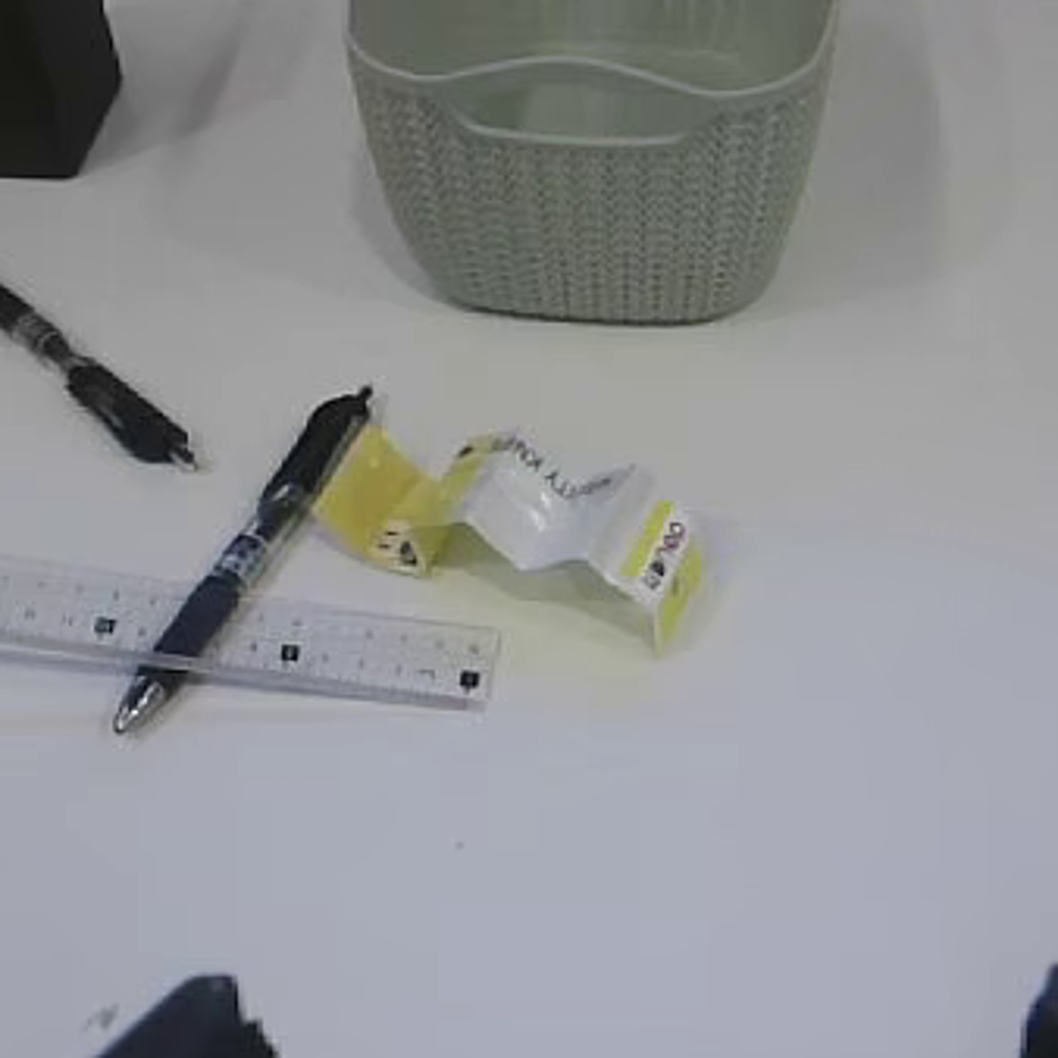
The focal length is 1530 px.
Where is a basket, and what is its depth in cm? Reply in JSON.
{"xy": [586, 158], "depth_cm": 46.4}
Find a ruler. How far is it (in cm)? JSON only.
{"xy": [29, 608], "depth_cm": 42.2}
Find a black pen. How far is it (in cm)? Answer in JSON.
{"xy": [148, 436], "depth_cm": 47.9}
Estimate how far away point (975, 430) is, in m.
0.50
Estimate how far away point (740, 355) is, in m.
0.52
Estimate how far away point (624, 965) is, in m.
0.38
